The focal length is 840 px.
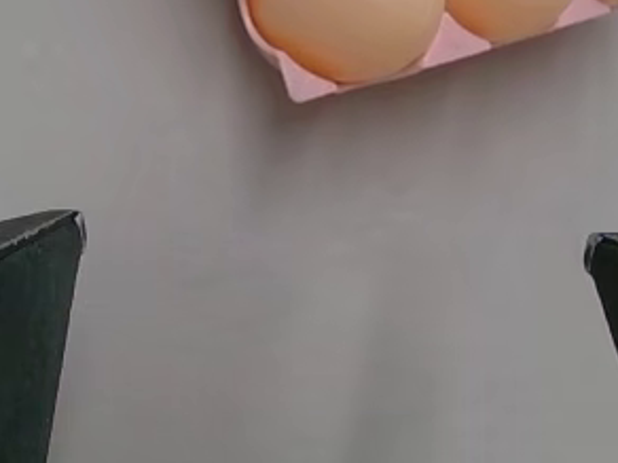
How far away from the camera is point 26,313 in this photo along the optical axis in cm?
8.1

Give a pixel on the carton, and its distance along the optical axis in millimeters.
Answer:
[297,85], 182 millimeters

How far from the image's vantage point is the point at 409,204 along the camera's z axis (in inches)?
8.33

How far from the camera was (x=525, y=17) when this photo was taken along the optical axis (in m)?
0.206

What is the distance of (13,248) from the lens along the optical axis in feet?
0.260

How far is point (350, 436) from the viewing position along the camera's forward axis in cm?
18.9

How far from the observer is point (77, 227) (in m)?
0.103

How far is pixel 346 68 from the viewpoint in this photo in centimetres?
18.7

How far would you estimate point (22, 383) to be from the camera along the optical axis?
79 millimetres
